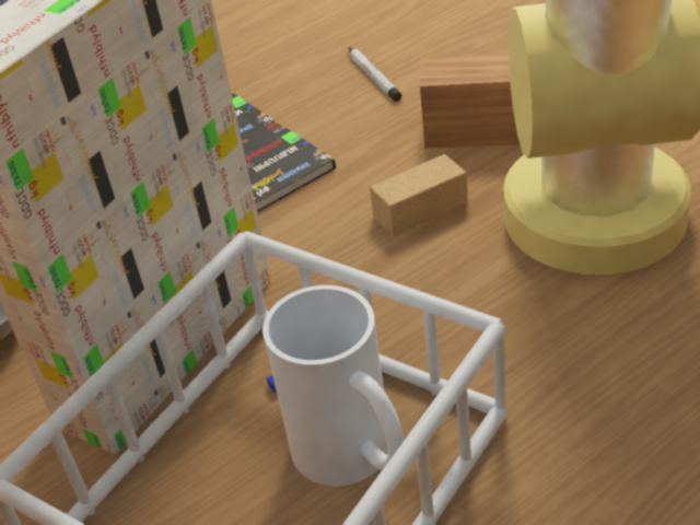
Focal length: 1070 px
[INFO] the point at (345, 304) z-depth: 648 mm
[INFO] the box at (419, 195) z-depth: 836 mm
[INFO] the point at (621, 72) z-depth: 698 mm
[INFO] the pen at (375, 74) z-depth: 1015 mm
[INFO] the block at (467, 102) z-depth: 897 mm
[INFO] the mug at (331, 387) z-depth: 612 mm
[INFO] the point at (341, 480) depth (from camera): 668 mm
